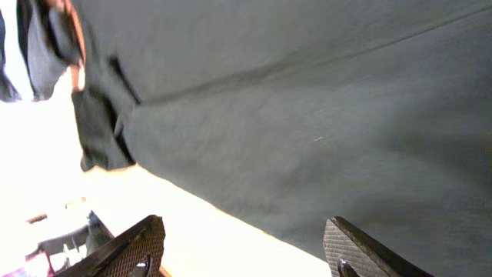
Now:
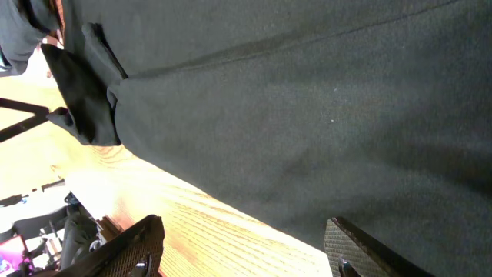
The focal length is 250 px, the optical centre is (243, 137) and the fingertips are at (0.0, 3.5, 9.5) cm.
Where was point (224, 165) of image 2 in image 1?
[229, 180]
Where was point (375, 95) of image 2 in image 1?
[355, 114]
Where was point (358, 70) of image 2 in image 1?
[338, 93]
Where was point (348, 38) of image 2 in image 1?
[327, 66]
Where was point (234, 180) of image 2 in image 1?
[238, 194]
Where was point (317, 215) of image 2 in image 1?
[313, 224]
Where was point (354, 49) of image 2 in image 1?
[331, 76]
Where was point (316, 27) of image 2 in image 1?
[299, 57]
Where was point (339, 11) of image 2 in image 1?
[318, 44]
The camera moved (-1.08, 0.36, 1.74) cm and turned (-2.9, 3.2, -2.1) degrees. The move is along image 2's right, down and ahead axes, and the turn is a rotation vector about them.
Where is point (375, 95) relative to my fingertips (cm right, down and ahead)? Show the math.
Match in image 1: (355, 114)
Lens distortion: small
Corrected for the turn = (355, 114) rotated by (2.9, -3.2, 2.1) degrees = (340, 106)
Shift in x = 340 - 375 = -35 px
Pixels from centre = 340 - 243 = 97 px
Depth = (focal length * move right - pixels from centre * move ahead) / shift = (250 * (-1.08) - 97 * 1.74) / (-35) = (-270 - 168.78) / (-35) = -438.78 / (-35) = 12.5 cm
Right of the camera = (x - centre x) * depth / focal length = (375 - 243) * 12.5 / 250 = 6.6 cm
Down from the camera = (y - centre y) * depth / focal length = (95 - 137) * 12.5 / 250 = -2.1 cm
From the fingertips = (right, down, depth) - fingertips = (6.6, -2.1, 12.5) - (0.0, 3.5, 9.5) = (6.6, -5.6, 3.0) cm
Is that point where the fingertips would close? no
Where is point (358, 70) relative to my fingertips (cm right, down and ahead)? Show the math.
Match in image 1: (338, 93)
Lens distortion: small
Corrected for the turn = (338, 93) rotated by (2.9, -3.2, 2.1) degrees = (325, 84)
Shift in x = 325 - 358 = -33 px
Pixels from centre = 325 - 243 = 82 px
Depth = (focal length * move right - pixels from centre * move ahead) / shift = (250 * (-1.08) - 82 * 1.74) / (-33) = (-270 - 142.68) / (-33) = -412.68 / (-33) = 12.5 cm
Right of the camera = (x - centre x) * depth / focal length = (358 - 243) * 12.5 / 250 = 5.8 cm
Down from the camera = (y - centre y) * depth / focal length = (70 - 137) * 12.5 / 250 = -3.4 cm
From the fingertips = (right, down, depth) - fingertips = (5.8, -3.4, 12.5) - (0.0, 3.5, 9.5) = (5.8, -6.9, 3.0) cm
Is that point where the fingertips would close? no
